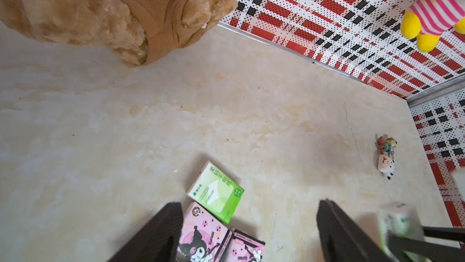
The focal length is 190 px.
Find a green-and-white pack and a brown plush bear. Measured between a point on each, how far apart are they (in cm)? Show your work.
Green-and-white pack: pixel (215, 192), depth ≈ 28.5 cm
Brown plush bear: pixel (143, 19), depth ≈ 25.8 cm
Difference in the image plane ≈ 24.8 cm
Depth difference = 28.5 − 25.8 = 2.7 cm
Distance = √(difference in the image plane² + depth difference²) = √(24.8² + 2.7²) = 24.9 cm
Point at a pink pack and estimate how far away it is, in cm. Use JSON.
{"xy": [205, 236], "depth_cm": 25.9}
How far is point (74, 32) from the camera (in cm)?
18.5
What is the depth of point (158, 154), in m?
0.30
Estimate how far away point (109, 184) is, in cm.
25.6
